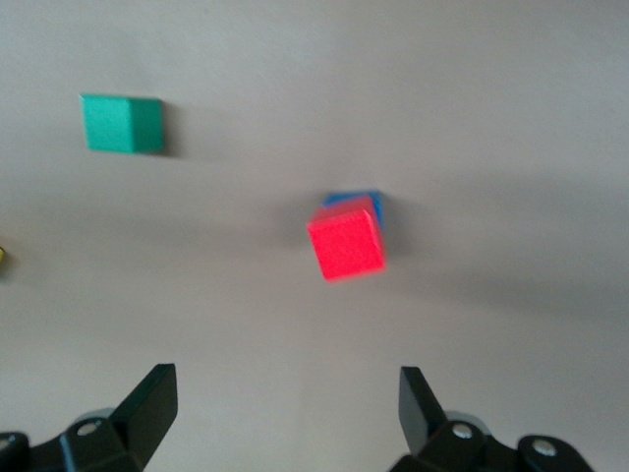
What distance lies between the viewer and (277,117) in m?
0.365

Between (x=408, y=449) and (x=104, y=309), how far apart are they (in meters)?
0.417

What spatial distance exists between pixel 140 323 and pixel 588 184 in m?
0.508

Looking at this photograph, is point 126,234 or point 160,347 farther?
point 160,347

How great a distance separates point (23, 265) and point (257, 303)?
1.014ft

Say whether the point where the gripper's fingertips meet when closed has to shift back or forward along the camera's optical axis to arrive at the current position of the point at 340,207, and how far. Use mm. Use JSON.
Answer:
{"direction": "forward", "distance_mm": 158}

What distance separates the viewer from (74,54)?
0.379 meters

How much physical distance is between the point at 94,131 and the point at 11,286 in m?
0.290

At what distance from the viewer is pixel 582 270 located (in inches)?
14.24

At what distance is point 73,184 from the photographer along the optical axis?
16.81 inches

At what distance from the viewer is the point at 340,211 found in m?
0.309

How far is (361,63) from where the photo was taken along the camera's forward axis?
0.337 metres

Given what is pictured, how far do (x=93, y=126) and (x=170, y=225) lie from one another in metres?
0.124

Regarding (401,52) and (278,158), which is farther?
(278,158)

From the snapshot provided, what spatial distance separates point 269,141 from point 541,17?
0.825ft

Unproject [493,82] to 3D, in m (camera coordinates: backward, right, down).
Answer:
(-0.324, 0.152, -0.134)

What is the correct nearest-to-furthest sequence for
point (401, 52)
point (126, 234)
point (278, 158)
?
point (401, 52) → point (278, 158) → point (126, 234)

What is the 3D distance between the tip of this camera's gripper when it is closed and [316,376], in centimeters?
30.8

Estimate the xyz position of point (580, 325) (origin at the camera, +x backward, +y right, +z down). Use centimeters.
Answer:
(-37.9, 26.5, 8.9)

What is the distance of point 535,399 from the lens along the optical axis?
41.4 cm

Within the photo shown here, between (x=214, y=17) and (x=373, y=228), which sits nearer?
(x=373, y=228)

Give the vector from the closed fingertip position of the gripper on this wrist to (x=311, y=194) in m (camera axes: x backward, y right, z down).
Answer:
(-0.220, 0.005, -0.103)

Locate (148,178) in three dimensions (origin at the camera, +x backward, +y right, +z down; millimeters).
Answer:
(-408, -181, -64)

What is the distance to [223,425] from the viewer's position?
504 mm

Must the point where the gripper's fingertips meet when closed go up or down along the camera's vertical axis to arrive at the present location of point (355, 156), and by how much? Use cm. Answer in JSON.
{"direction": "up", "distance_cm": 13.7}

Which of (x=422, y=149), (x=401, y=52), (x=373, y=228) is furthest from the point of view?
(x=422, y=149)

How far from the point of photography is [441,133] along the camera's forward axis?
13.56 inches
